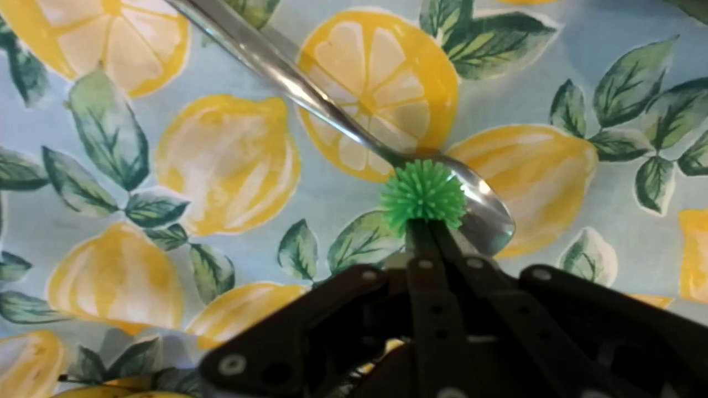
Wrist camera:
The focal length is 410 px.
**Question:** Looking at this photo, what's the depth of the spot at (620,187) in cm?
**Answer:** 19.4

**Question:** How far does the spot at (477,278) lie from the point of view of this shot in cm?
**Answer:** 11.9

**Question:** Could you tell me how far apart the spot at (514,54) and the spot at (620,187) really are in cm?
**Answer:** 8.3

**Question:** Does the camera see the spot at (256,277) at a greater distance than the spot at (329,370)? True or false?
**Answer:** true

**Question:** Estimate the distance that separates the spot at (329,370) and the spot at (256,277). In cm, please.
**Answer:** 13.9

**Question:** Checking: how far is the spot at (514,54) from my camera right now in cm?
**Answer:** 18.1

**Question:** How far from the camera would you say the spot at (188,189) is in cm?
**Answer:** 21.0

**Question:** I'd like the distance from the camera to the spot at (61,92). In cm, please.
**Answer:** 19.0

